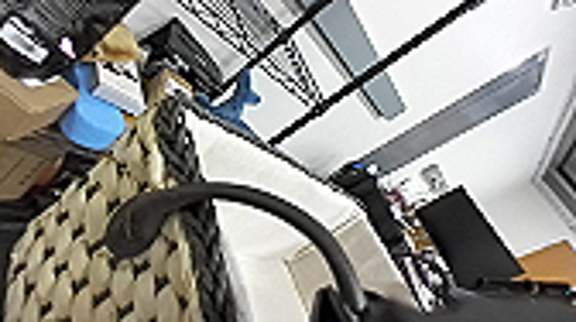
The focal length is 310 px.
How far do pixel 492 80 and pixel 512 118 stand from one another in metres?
0.737

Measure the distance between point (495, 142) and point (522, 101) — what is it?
56.5cm

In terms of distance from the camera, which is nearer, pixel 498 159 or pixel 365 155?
pixel 365 155

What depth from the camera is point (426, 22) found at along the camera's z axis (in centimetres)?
119.3

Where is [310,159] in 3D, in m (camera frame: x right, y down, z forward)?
(0.159, -0.062, 1.861)

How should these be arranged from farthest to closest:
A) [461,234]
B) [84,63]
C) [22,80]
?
1. [461,234]
2. [84,63]
3. [22,80]

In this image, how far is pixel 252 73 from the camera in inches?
47.20

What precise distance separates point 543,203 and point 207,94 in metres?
4.793

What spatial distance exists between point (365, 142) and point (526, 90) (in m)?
1.106

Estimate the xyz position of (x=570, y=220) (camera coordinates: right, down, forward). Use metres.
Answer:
(3.565, 0.640, 3.794)

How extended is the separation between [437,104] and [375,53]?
28.99 inches

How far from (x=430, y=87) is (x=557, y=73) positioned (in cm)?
99.2

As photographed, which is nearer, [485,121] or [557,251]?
[485,121]

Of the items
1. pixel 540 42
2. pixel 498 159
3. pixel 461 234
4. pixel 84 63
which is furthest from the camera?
pixel 498 159

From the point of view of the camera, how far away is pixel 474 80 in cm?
165.4

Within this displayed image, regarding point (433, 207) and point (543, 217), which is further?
point (543, 217)

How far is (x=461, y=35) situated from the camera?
4.327 ft

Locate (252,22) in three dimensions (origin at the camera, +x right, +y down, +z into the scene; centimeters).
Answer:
(-10.1, -46.9, 97.5)

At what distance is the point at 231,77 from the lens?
3.533 ft

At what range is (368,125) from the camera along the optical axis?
171.7 cm

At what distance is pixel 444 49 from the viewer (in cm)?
135.9

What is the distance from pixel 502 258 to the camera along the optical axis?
68.55 inches

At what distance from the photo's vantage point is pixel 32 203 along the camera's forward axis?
34.07 inches
